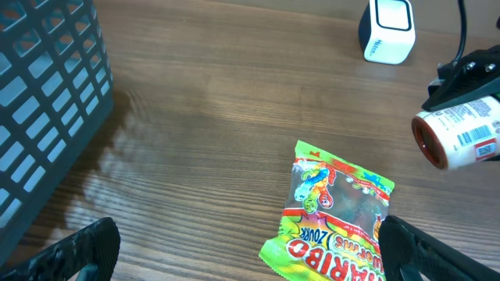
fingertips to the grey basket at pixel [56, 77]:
26 cm.
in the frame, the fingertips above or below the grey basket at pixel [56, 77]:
Below.
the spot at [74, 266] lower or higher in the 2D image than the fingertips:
Lower.
